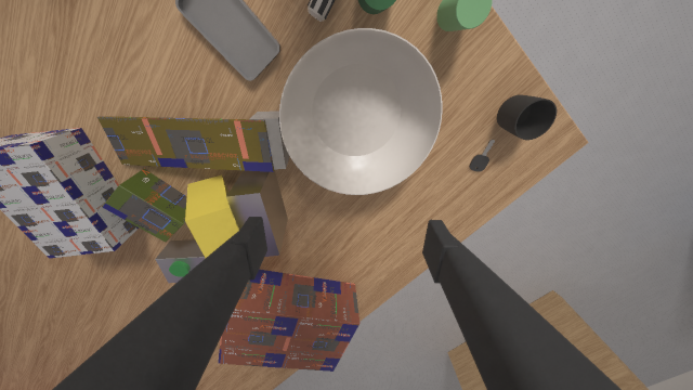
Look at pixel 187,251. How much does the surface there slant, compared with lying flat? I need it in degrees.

89 deg

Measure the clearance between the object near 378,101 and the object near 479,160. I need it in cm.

12 cm

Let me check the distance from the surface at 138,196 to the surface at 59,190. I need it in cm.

8 cm

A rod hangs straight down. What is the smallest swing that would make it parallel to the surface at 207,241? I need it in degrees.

66 deg

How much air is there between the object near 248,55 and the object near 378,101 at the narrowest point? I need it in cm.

4 cm

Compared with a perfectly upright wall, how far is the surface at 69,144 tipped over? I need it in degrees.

0 deg

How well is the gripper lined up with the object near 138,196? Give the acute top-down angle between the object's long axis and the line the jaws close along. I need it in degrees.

48 deg

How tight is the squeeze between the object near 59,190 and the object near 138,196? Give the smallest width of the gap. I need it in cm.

1 cm

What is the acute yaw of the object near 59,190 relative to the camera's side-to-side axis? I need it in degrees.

85 deg

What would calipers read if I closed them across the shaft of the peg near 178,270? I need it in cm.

3 cm

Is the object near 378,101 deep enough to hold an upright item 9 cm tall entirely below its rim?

no

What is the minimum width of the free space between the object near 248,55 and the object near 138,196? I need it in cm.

21 cm

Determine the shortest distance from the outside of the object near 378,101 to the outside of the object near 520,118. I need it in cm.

11 cm

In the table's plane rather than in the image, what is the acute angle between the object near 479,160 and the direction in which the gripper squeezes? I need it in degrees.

75 deg

